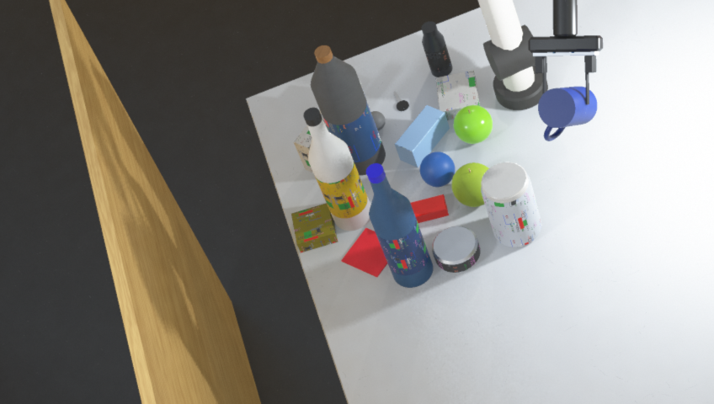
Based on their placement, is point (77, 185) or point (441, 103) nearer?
point (441, 103)

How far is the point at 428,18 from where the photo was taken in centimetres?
418.9

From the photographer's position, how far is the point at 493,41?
300.3 centimetres

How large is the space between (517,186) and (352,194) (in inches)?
12.73

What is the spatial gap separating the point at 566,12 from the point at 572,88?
130 mm

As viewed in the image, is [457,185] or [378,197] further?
[457,185]

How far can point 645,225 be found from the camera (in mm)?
2864

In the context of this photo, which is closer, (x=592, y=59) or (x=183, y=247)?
(x=592, y=59)

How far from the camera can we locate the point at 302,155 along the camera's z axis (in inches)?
121.76

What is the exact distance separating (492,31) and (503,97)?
0.510ft

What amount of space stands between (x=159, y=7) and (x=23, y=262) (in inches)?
34.46

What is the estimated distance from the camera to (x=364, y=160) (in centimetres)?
306.0

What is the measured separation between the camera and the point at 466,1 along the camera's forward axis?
4192 mm

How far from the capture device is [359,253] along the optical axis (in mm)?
2978

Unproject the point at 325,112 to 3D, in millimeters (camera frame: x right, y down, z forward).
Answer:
(-58, -166, 2961)

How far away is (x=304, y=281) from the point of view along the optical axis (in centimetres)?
377.0

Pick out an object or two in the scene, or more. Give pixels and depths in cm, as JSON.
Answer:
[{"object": "bottle", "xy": [435, 50], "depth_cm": 313.6}, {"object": "can", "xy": [455, 249], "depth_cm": 289.0}]

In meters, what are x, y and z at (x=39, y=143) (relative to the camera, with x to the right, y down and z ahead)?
(-0.846, -0.156, 4.262)
